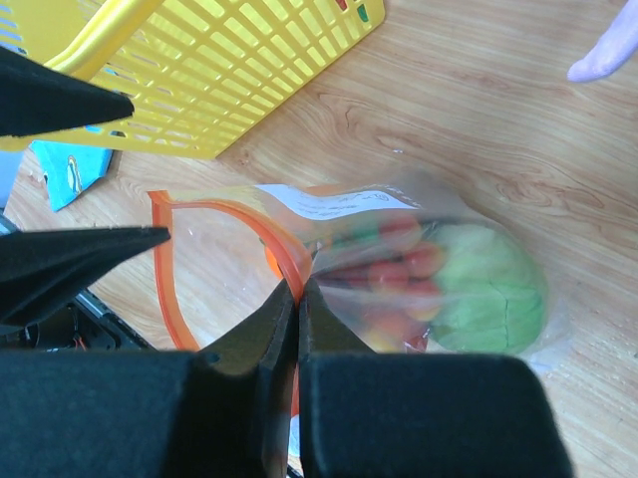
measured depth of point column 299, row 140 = 42.9 cm
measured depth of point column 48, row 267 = 16.1 cm
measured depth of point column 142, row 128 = 34.4 cm
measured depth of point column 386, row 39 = 39.4 cm
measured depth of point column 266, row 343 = 8.4 cm
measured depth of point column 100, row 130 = 31.6 cm
